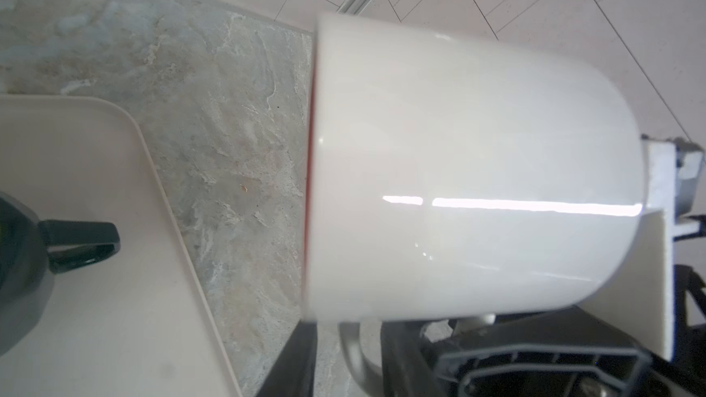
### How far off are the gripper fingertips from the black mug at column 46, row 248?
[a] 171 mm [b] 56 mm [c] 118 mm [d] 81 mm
[a] 171 mm

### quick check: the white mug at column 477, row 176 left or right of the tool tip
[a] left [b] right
[b] right

